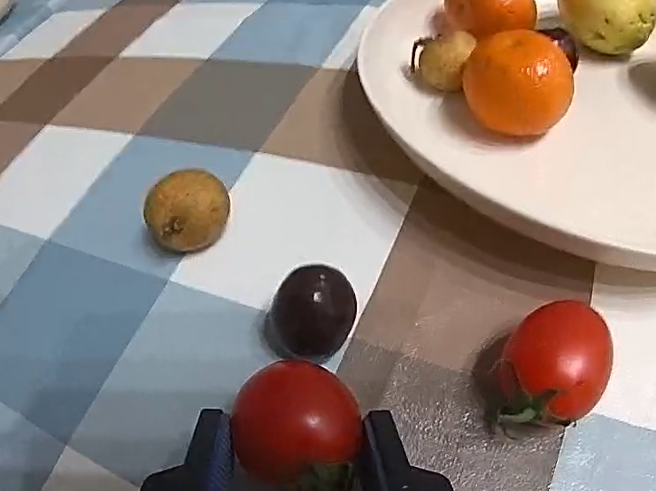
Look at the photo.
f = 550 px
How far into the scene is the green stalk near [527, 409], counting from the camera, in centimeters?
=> I'd estimate 11.8 centimeters.
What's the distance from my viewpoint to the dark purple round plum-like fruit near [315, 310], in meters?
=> Depth: 0.140 meters.
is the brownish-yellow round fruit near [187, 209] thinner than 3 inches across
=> yes
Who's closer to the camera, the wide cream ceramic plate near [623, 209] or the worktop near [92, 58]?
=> The nearer one is the wide cream ceramic plate.
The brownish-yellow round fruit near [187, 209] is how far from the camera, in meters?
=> Looks like 0.168 meters.
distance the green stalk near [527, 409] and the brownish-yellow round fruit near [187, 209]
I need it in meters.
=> Approximately 0.115 meters.
